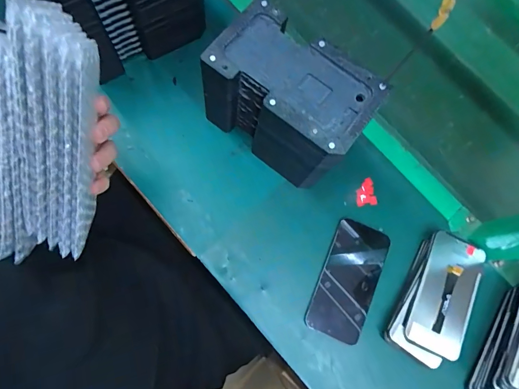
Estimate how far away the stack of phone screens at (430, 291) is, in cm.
44.0
